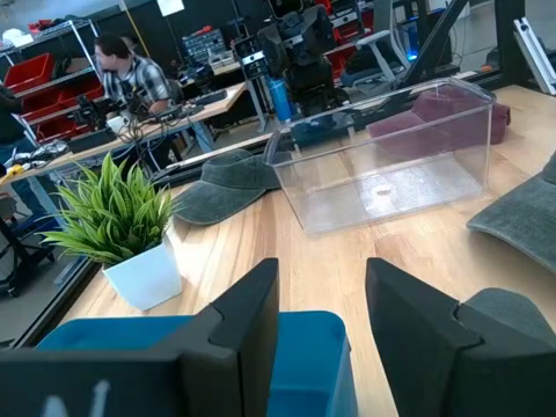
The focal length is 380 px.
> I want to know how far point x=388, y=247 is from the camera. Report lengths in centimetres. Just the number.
38.0
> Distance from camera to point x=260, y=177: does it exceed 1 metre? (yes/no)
No
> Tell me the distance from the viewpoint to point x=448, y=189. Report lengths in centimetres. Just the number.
40.3
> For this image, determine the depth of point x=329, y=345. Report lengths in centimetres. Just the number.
24.8
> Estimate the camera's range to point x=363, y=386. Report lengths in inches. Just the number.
10.0
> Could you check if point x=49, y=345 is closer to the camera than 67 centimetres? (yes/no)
Yes
